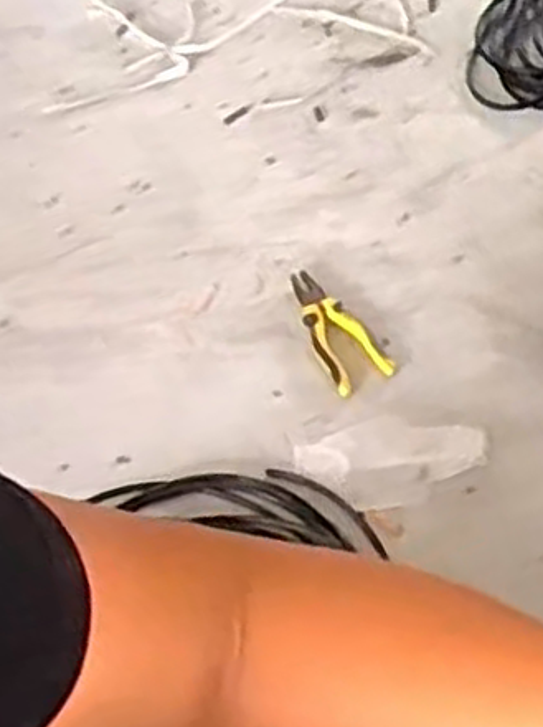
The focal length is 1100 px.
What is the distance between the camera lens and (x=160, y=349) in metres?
1.307

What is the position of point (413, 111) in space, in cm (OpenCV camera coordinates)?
(19.9, -35.4, 152.3)

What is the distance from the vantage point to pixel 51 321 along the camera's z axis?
1.314 m

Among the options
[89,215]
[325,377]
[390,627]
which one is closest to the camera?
[390,627]

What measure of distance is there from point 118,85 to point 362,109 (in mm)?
347

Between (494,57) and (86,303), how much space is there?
70.3 centimetres

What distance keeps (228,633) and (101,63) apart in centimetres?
133.7

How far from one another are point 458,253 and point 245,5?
1.871ft

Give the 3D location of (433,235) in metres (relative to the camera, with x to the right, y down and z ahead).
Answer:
(0.207, -0.163, 1.388)

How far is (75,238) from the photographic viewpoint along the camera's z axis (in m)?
1.381

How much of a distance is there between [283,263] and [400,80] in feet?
1.244

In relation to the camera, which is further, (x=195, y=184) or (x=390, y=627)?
(x=195, y=184)

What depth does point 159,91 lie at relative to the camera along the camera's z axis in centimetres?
154.8

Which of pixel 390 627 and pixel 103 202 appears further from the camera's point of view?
pixel 103 202

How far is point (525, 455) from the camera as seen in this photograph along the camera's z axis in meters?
1.173

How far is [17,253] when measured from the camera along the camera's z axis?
1.359 meters

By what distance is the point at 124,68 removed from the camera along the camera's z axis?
5.119ft

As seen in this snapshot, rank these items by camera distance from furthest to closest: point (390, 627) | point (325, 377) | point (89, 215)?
point (89, 215) > point (325, 377) > point (390, 627)

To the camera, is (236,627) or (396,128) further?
(396,128)

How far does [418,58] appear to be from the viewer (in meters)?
1.576

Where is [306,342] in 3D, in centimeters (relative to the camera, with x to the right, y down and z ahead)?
(4.1, -2.4, 128.5)

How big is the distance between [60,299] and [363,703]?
40.84 inches

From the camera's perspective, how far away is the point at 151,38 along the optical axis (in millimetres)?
1592
